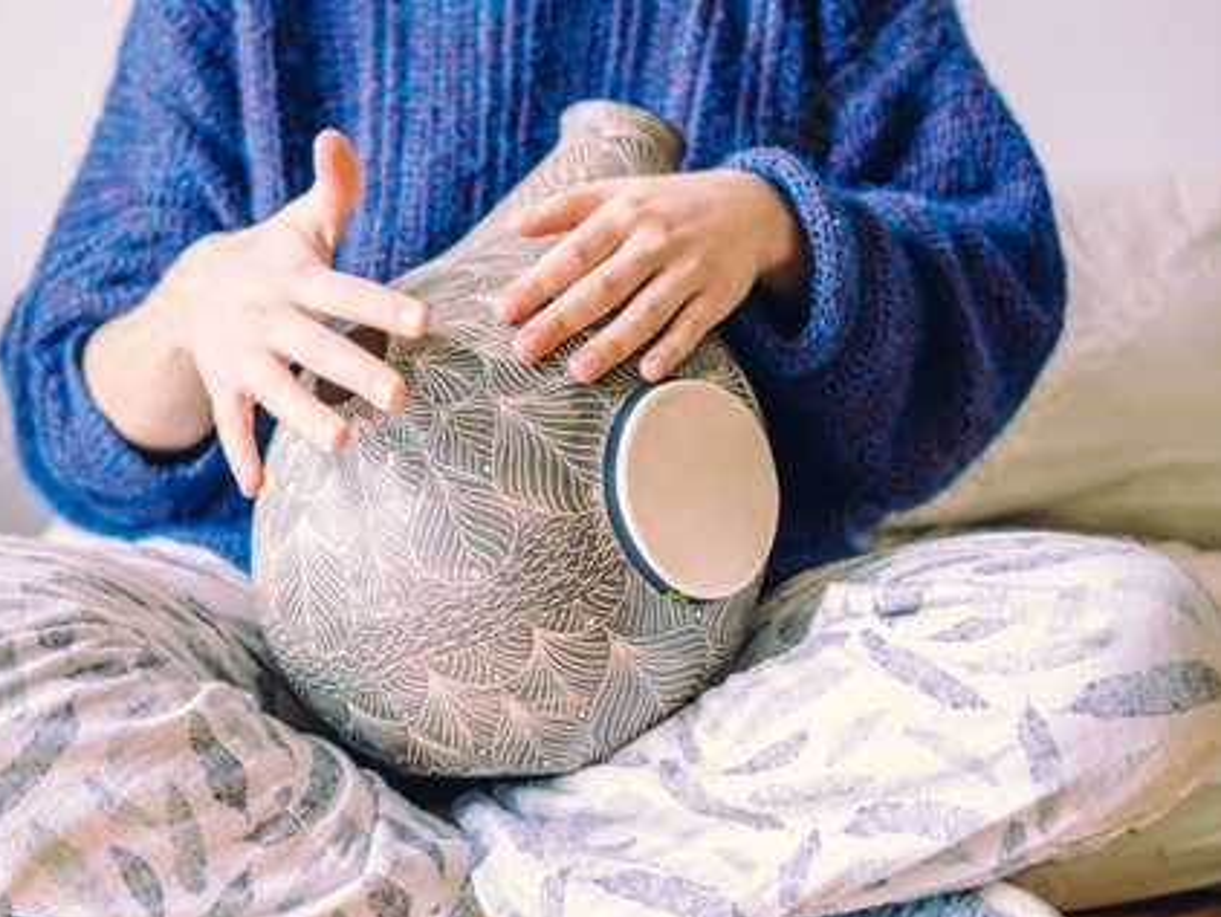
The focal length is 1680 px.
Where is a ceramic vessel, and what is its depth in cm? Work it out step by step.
Pixel: (519, 525)
Opposite edges: (403, 768), (681, 143)
Span in pixels = √((681 - 403)² + (768 - 143)²) = 684 px
Actual span ≈ 36.0 cm
Depth = focal length × actual span / span in pixels = 1680 × 36.0 / 684 = 88.4 cm
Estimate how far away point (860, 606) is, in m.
0.952
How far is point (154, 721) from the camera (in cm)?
87.6
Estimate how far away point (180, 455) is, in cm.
119.6
